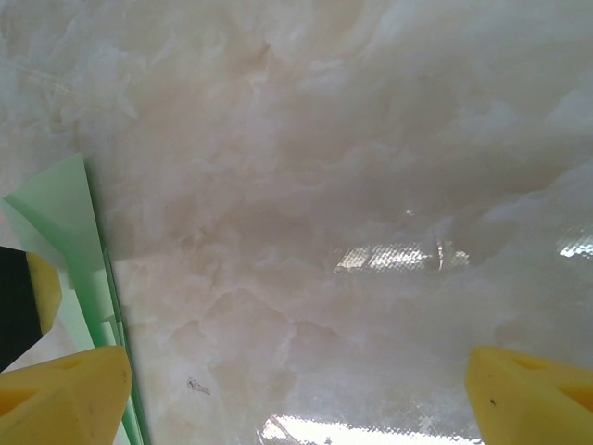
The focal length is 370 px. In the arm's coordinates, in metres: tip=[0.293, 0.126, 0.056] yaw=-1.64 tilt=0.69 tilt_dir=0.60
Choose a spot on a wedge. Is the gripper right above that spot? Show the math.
Wedge: pixel (65, 213)
Spot straight below the gripper: (357, 329)
Offset right in the image ≈ -0.180 m
Offset up in the image ≈ 0.054 m
Image right, in the arm's axes = (cos(yaw), sin(yaw)) = (cos(-1.64), sin(-1.64)) = (-0.069, -0.998)
Image up, in the arm's axes = (-sin(yaw), cos(yaw)) = (0.998, -0.069)
Move = offset right × image right + offset up × image up = -0.180 × (-0.069, -0.998) + 0.054 × (0.998, -0.069) = (0.066, 0.176) m
Goal = tip + move = (0.293, 0.126) + (0.066, 0.176) = (0.359, 0.302) m
Length of the move = √(0.066² + 0.176²) = 0.188 m
Lined up (within 0.02 m)? 0.188 ≥ 0.02, so no
